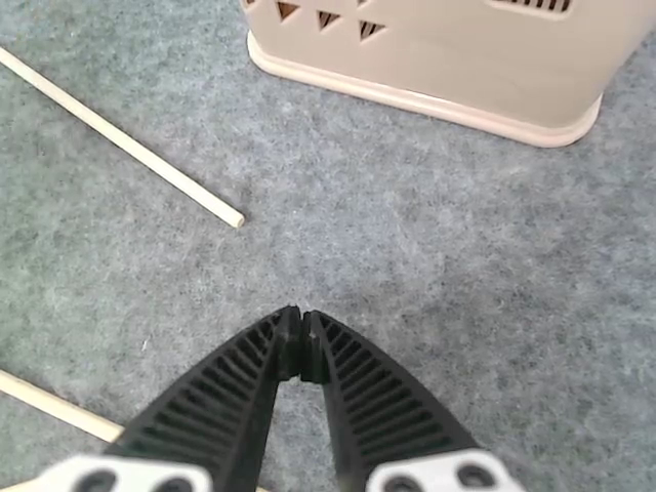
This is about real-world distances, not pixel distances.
what is distance between the point at (557,329) and the point at (175,57)
Use a full sentence.

The direct distance between the point at (557,329) and the point at (175,57) works out to 19.1 cm.

The point at (572,318) vs the point at (153,203): is the first one nearer the camera? (yes/no)

Yes.

Answer this for the image: the point at (439,154) closer to the camera than the point at (175,57)? (yes/no)

Yes.

Find the distance between the point at (607,202) and the camera. Use a full sentence.

The distance between the lens and the point at (607,202) is 16.7 cm.

How far apart are the point at (572,318) and the point at (439,154) in real space, point to point? Use a full sentence.

The estimated distance from the point at (439,154) to the point at (572,318) is 7.5 cm.

